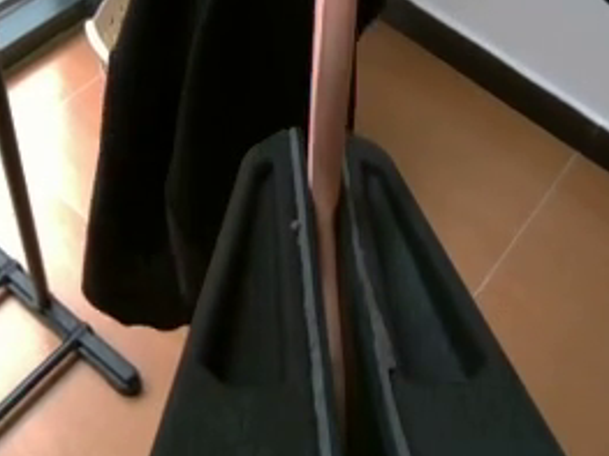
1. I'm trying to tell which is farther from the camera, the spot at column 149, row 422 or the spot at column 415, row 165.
the spot at column 415, row 165
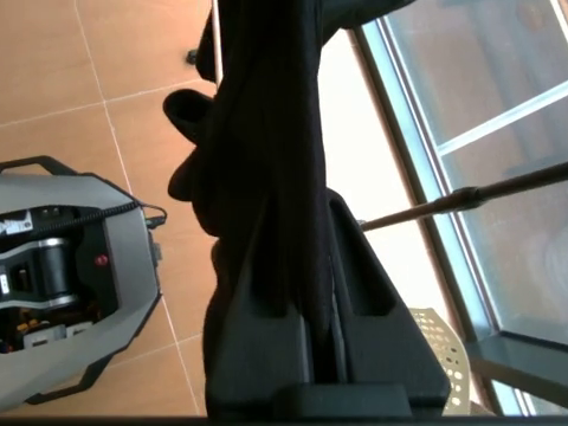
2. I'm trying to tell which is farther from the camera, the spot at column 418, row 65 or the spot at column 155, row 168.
the spot at column 418, row 65
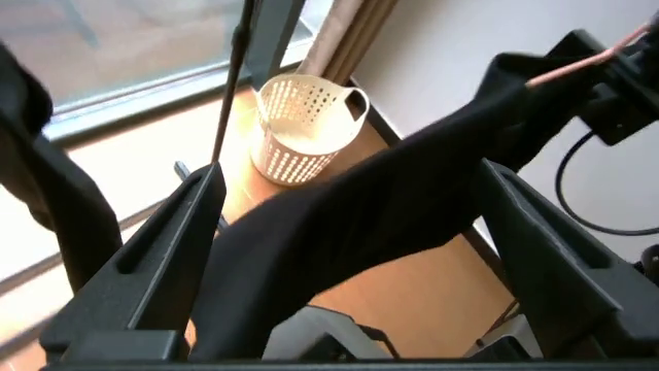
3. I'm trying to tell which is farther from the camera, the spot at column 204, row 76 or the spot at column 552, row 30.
the spot at column 204, row 76
